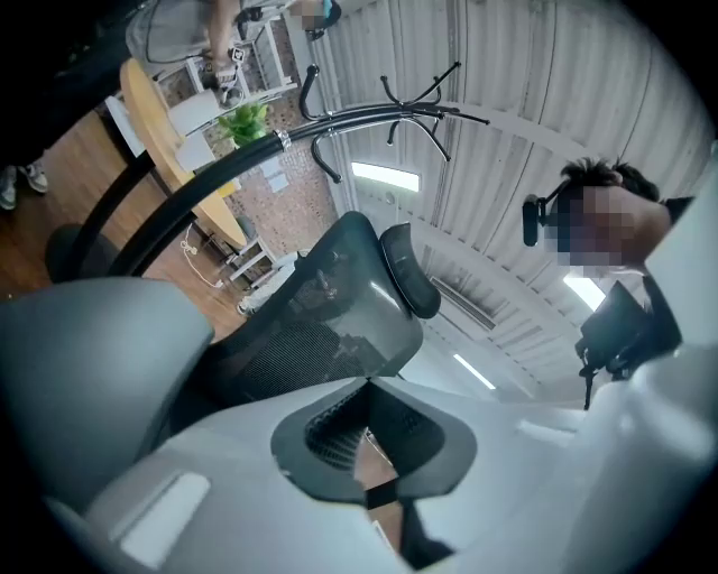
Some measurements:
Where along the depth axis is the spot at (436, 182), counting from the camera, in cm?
roughly 186.3 cm
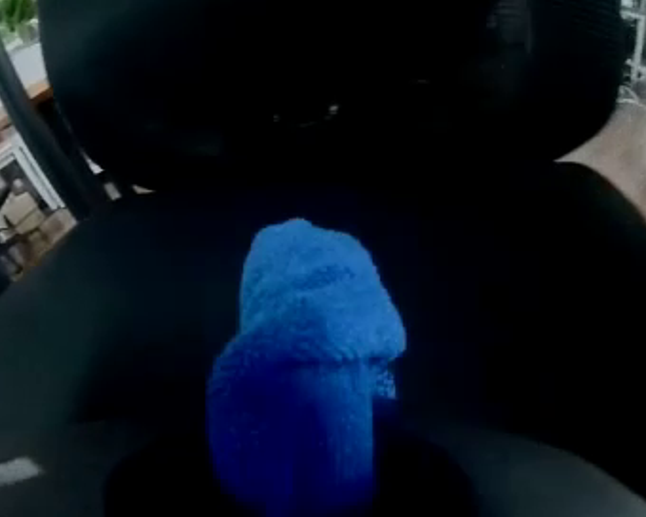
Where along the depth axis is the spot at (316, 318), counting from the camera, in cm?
roughly 7.2 cm
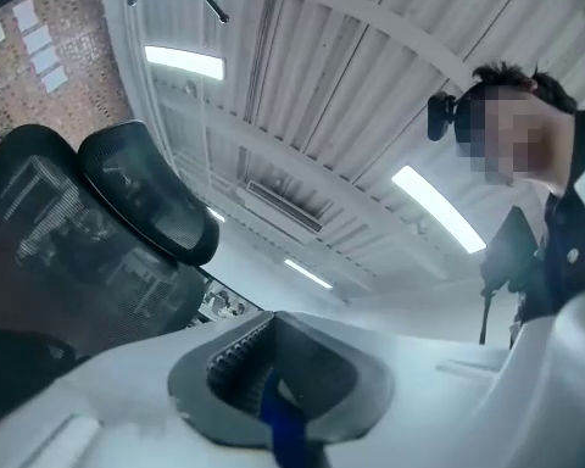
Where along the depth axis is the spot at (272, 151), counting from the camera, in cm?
roughly 209.5 cm
